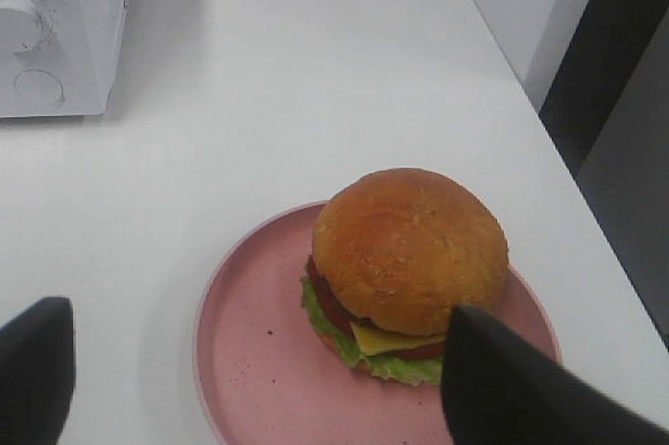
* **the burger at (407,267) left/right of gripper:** right
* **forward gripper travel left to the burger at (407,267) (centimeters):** 17.6
